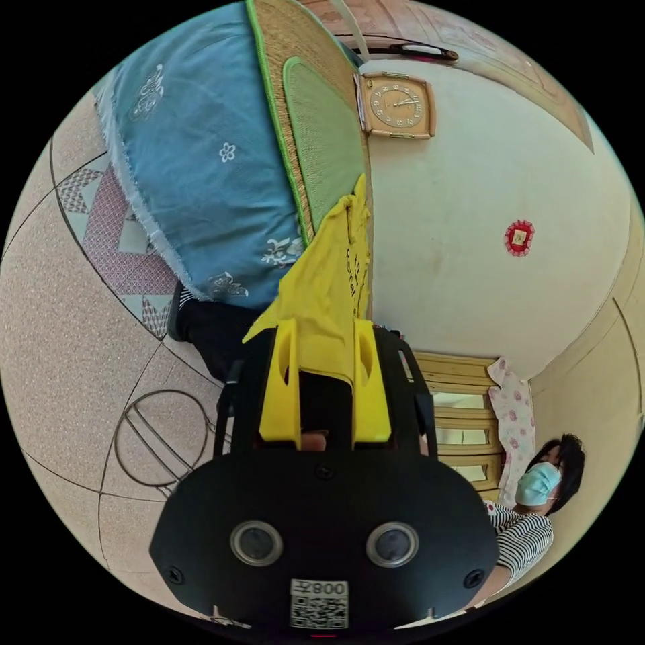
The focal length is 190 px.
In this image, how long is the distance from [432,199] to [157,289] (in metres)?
1.50

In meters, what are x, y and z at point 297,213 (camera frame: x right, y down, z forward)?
(-0.036, -0.151, 0.224)

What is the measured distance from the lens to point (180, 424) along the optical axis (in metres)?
0.61

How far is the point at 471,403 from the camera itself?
1.67 meters

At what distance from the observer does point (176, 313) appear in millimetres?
512

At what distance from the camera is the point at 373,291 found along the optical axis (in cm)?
166.7

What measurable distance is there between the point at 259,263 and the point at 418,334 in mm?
2048

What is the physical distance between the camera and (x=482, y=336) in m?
1.68

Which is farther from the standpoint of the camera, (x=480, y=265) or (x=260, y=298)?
(x=480, y=265)

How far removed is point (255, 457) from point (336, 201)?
0.49 m

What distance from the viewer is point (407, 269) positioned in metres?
1.39

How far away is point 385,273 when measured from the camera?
1482mm

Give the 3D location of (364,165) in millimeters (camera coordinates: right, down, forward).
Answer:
(193, -789, 710)

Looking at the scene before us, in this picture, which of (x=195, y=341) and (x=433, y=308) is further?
(x=433, y=308)

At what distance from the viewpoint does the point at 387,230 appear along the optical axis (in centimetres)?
119.1

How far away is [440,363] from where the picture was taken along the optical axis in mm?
1995

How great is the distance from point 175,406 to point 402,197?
1653 mm

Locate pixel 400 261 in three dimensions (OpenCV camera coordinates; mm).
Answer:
(584, -515, 1353)

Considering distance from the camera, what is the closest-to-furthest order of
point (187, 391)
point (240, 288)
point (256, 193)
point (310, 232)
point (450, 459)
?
1. point (256, 193)
2. point (310, 232)
3. point (240, 288)
4. point (187, 391)
5. point (450, 459)

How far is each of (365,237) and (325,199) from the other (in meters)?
0.68

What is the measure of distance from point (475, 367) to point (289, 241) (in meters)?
2.53

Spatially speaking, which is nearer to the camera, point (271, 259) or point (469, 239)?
point (271, 259)

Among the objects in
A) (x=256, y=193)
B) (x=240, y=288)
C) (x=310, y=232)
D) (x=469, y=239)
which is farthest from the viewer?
(x=469, y=239)
